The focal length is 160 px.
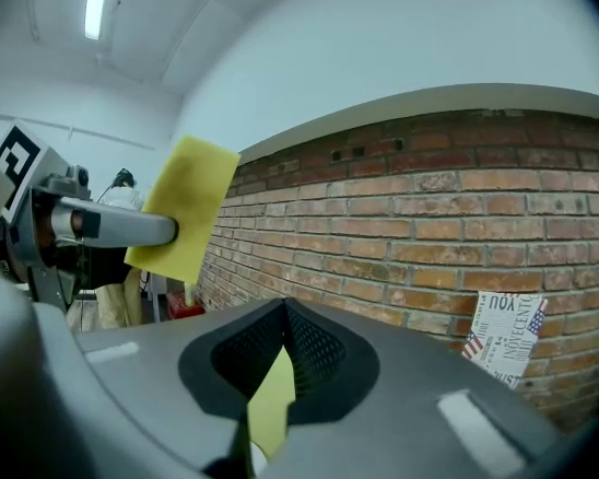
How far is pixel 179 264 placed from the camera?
125mm

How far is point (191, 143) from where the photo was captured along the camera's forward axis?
13.2cm

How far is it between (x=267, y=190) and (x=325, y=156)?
29.3 cm

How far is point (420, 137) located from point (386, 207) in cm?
22.1

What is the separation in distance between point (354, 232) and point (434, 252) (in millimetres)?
216

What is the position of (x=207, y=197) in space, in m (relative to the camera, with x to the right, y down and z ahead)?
(-0.087, -0.039, 0.138)

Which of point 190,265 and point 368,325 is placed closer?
point 368,325

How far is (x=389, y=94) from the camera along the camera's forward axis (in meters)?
0.27

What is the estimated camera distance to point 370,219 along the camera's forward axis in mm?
444

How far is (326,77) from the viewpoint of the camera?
35.3 cm

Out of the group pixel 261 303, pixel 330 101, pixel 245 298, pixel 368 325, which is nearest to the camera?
pixel 368 325

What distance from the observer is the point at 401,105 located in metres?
0.29

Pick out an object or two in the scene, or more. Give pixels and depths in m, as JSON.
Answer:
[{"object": "sponge", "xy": [183, 208], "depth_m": 0.127}]

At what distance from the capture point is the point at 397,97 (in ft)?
0.88

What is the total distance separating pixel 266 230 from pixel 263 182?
8.71 inches

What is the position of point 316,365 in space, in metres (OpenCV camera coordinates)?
(0.010, 0.068, 0.078)

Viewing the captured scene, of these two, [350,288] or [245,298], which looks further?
[245,298]

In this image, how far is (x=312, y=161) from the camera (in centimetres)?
55.4
